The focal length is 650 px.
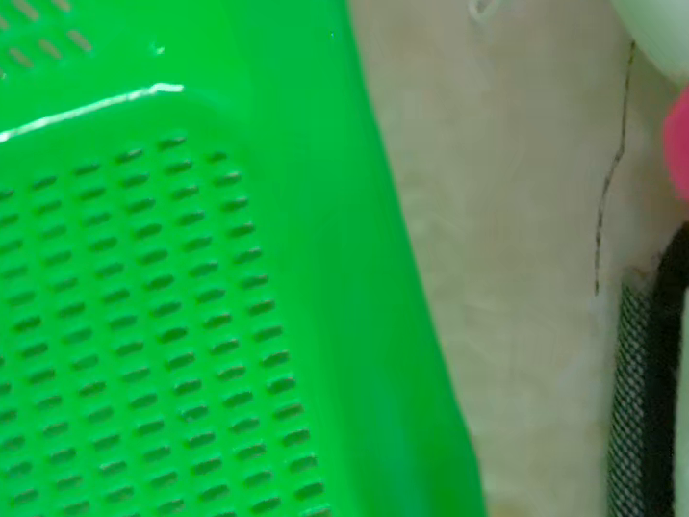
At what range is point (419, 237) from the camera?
6.98 inches

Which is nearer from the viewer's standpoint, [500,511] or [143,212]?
[500,511]

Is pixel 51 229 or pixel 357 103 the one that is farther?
pixel 51 229

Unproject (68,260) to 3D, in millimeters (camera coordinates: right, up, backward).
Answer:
(-70, -2, -194)

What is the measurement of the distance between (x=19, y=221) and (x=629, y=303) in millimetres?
163

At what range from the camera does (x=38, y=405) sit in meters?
0.190

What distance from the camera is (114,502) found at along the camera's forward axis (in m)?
0.183

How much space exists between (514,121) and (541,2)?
32 mm

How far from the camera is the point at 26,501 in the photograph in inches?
7.41

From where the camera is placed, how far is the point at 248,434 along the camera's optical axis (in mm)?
176

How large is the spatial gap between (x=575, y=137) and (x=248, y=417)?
11.2 cm

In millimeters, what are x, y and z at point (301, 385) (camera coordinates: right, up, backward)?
(-10, -31, -174)

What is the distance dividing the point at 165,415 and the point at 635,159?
5.51 inches

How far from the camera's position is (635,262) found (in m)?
0.162

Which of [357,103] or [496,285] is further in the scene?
[496,285]

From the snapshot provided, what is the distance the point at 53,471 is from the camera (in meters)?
0.186

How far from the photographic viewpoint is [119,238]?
7.53 inches

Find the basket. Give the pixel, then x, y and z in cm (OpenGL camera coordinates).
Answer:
(21, 300), at (-8.2, -1.2, -19.7)
